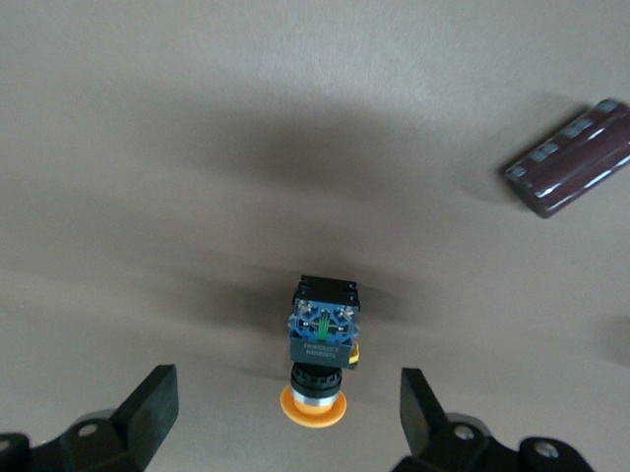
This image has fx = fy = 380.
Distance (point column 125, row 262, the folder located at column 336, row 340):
Can't see any folder
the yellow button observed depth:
203 mm
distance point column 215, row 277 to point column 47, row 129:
117 mm
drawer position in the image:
Can't see any drawer
